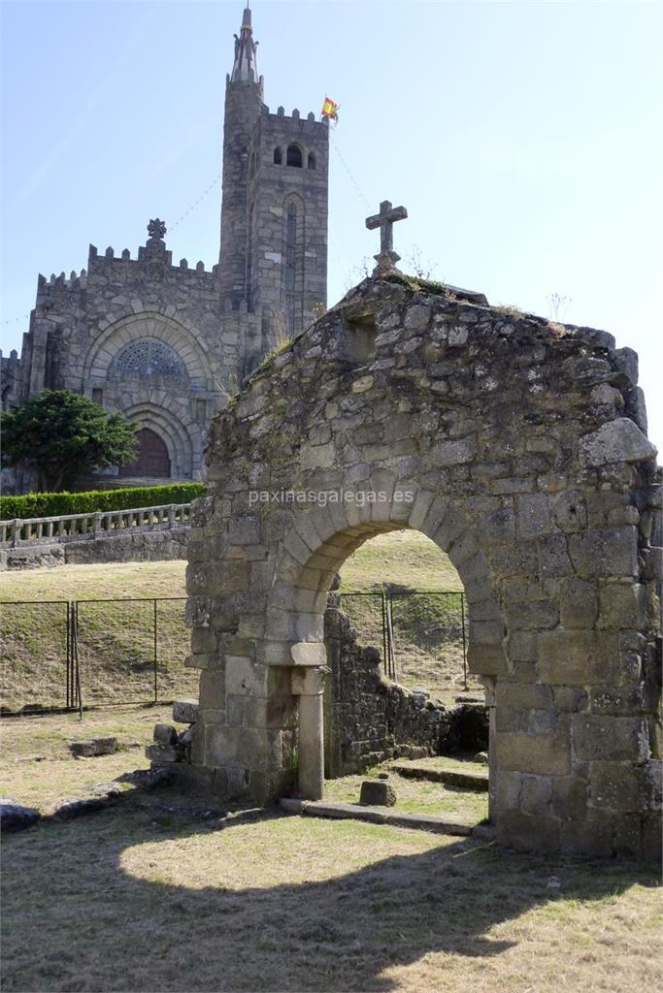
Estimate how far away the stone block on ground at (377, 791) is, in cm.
759.8
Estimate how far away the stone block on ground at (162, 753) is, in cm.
858.6
